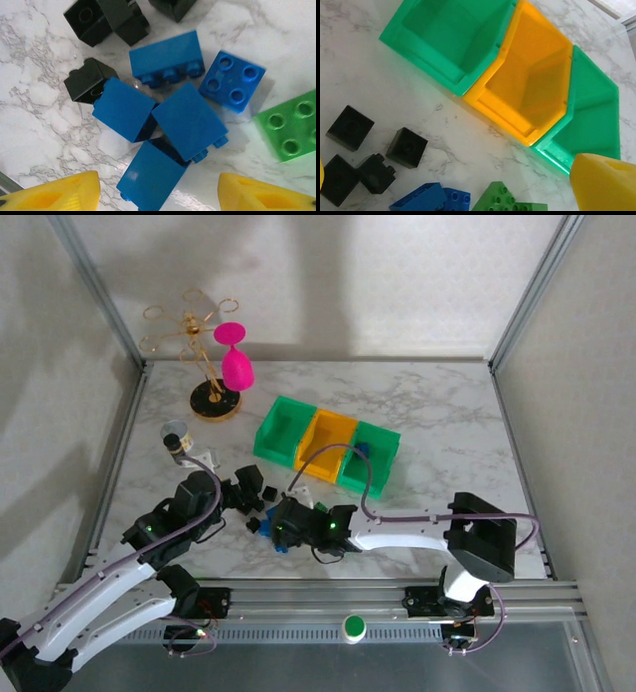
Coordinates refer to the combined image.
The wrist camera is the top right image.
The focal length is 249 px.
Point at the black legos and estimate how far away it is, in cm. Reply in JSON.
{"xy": [349, 127], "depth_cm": 23.6}
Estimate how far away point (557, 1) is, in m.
0.592
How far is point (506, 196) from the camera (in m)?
0.300
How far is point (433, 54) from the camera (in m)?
0.289
